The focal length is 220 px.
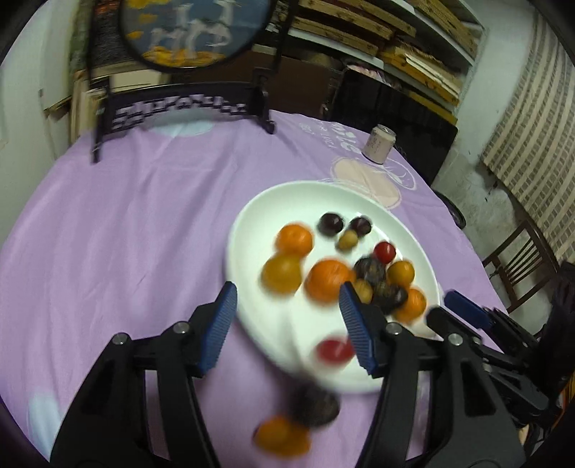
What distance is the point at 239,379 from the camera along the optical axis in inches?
5.70

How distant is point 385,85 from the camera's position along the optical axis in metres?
0.919

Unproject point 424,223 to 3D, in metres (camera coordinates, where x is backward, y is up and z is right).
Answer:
(-0.376, 0.011, 0.271)

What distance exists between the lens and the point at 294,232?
22.1 cm

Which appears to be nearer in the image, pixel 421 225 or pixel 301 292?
pixel 301 292

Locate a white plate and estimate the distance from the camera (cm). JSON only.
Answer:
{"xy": [251, 230], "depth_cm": 22.3}

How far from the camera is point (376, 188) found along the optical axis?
0.408 meters

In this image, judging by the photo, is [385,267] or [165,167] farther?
[165,167]

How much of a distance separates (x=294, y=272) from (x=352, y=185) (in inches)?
10.11

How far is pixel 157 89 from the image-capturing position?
0.990 feet

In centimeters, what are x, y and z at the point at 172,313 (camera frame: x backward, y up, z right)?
(-15.9, -7.1, -9.7)

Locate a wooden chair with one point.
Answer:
(520, 266)

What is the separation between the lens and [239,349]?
0.163 meters

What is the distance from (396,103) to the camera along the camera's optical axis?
0.997 meters

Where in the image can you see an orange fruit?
(282, 435)

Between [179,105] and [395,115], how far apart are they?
1.164m

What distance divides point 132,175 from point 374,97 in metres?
1.179

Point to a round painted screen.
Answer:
(190, 32)

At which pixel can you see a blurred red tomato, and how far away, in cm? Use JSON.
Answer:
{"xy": [334, 351], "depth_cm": 15.6}

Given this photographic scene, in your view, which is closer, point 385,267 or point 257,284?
point 257,284

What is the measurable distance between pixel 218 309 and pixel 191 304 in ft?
0.320

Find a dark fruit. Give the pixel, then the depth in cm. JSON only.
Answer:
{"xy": [314, 403], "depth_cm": 12.2}

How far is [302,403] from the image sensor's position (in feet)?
0.418
